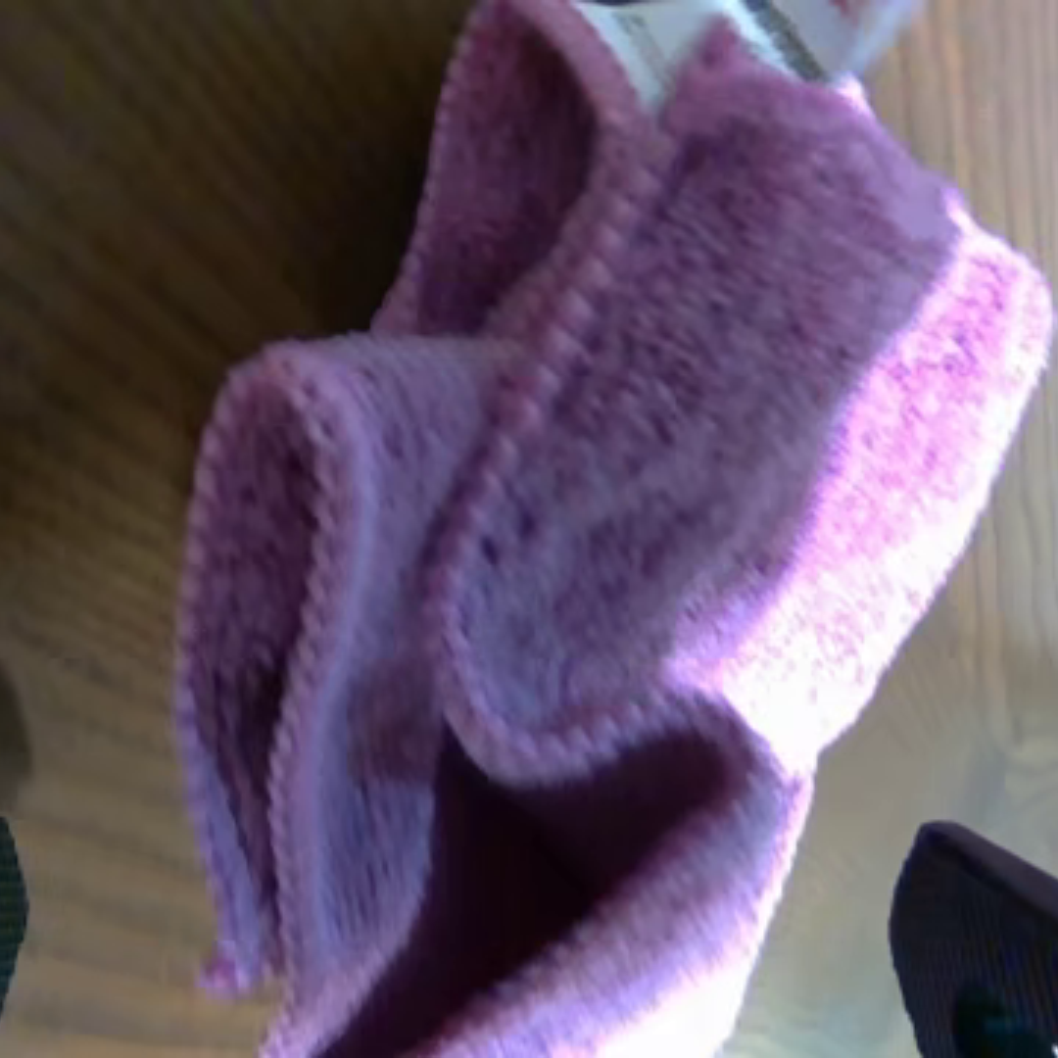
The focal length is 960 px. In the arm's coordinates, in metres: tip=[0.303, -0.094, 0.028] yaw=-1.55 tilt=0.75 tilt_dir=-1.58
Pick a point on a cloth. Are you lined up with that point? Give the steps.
Cloth: at (589, 504)
Spot straight below the gripper: (440, 867)
Gap right in the picture ~ 0.009 m
Gap up in the picture ~ 0.040 m
Picture right, in the arm's axes = (cos(yaw), sin(yaw)) = (cos(-1.55), sin(-1.55)) = (0.021, -1.000)
Picture up, in the arm's axes = (-sin(yaw), cos(yaw)) = (1.000, 0.021)
Move = gap right * picture right + gap up * picture up = 0.009 * (0.021, -1.000) + 0.040 * (1.000, 0.021) = (0.040, -0.008) m
New position = tip + move = (0.303, -0.094) + (0.040, -0.008) = (0.343, -0.102) m
Distance to move = sqrt(0.040**2 + (-0.008)**2) = 0.041 m
Lined up (within 0.02 m)? 0.041 >= 0.02, so no
